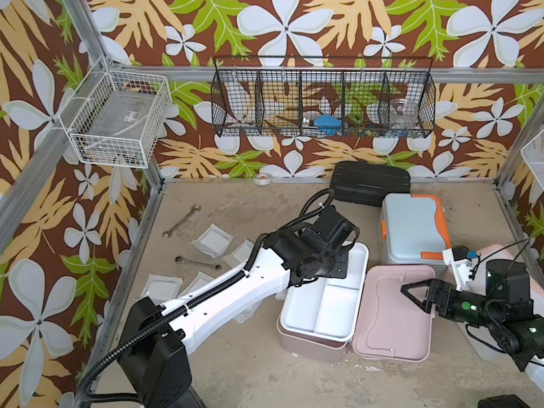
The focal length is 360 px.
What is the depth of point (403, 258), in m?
0.89
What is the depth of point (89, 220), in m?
0.90
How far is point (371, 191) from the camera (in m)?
1.11
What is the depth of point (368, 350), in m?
0.75
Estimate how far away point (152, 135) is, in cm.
85.2
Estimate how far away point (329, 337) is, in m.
0.71
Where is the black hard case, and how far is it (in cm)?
(368, 182), 112.1 cm
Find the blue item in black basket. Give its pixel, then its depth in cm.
(329, 125), 96.4 cm
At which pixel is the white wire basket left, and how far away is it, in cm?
(115, 123), 86.6 cm
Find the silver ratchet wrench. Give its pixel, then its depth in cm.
(180, 259), 103.1 cm
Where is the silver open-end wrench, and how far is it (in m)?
(194, 208), 1.156 m
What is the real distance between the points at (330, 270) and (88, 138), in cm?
58.3
